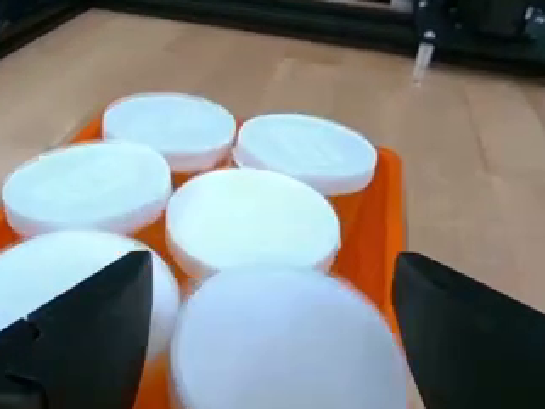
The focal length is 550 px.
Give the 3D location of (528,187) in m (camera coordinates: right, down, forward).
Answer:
(0.139, -0.010, 0.319)

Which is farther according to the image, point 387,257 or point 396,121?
point 396,121

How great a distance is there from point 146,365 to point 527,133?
33.6 centimetres

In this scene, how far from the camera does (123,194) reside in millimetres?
148

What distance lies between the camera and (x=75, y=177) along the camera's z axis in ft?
0.501

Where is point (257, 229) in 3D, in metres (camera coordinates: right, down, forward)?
(-0.004, 0.007, 0.145)

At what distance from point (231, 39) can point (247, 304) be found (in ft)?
1.272

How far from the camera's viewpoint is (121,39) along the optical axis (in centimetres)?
43.9

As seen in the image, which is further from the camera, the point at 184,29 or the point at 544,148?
the point at 184,29

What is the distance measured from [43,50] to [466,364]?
40.3 cm

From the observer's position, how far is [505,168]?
33.2cm

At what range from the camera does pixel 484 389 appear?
0.260 feet

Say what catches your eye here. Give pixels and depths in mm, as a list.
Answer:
- basket (391, 194): 186 mm

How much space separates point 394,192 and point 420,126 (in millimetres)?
194

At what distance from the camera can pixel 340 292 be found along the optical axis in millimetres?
124

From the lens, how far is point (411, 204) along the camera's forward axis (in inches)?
11.33

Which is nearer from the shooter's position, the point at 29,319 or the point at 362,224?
the point at 29,319

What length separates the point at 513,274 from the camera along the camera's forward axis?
0.253m
